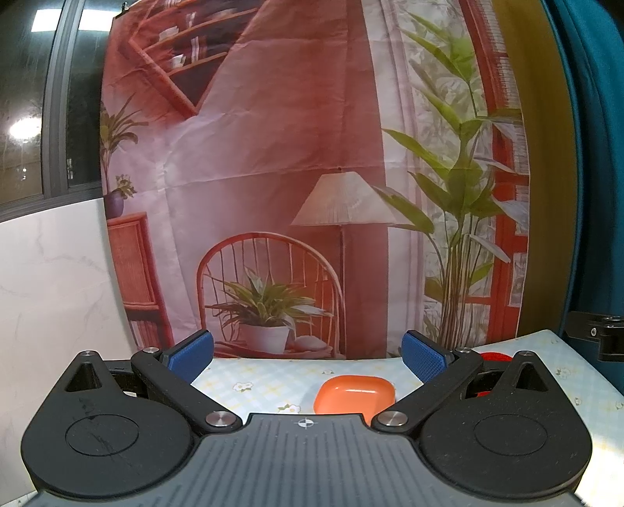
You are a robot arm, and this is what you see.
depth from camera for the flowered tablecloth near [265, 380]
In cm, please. 63.3 cm
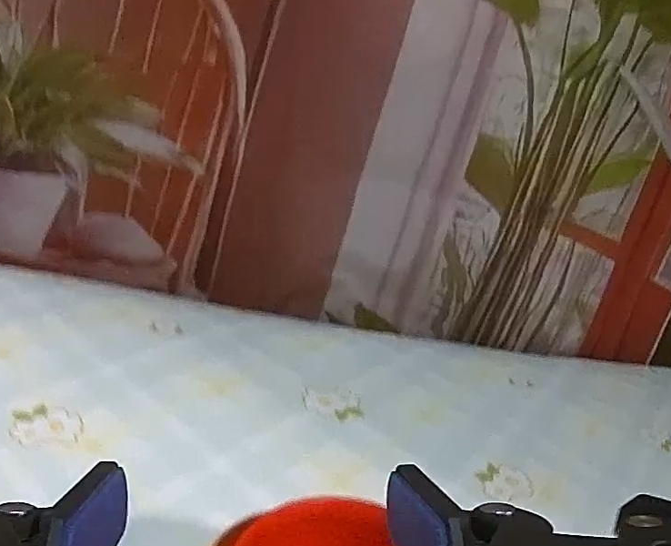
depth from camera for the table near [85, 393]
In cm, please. 42.2 cm
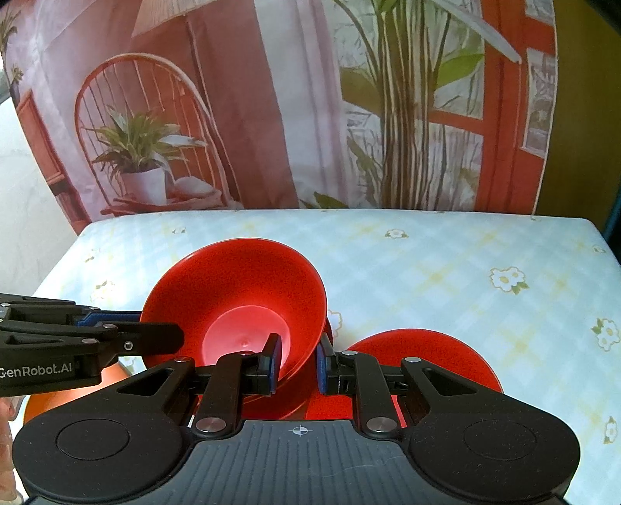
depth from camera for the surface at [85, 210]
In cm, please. 68.8 cm
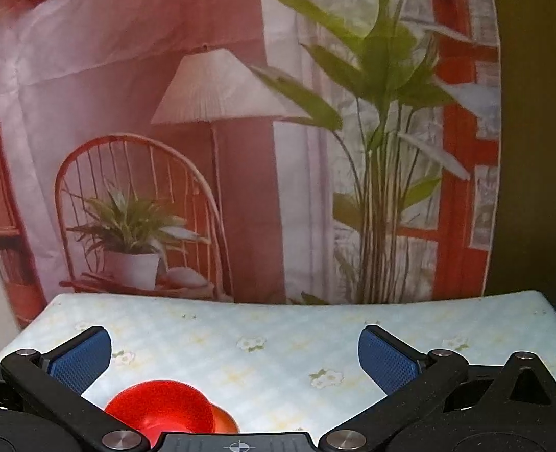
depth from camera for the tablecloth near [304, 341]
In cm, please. 56.3 cm
